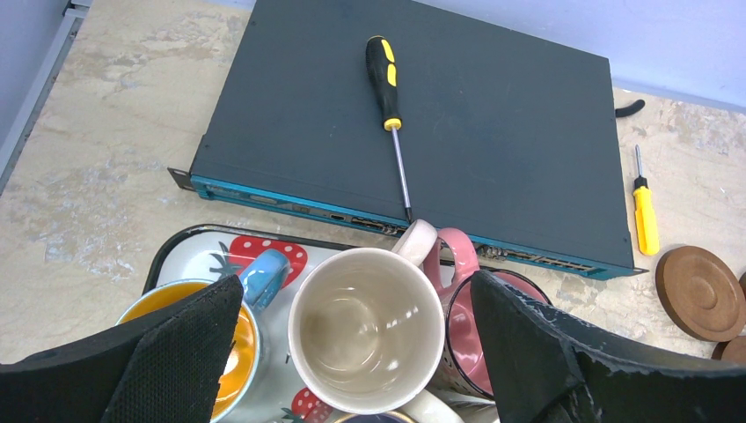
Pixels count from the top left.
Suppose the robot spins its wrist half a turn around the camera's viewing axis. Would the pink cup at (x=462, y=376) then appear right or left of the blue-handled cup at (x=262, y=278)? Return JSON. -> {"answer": "left"}
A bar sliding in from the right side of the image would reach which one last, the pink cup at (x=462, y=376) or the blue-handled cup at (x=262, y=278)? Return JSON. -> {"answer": "the blue-handled cup"}
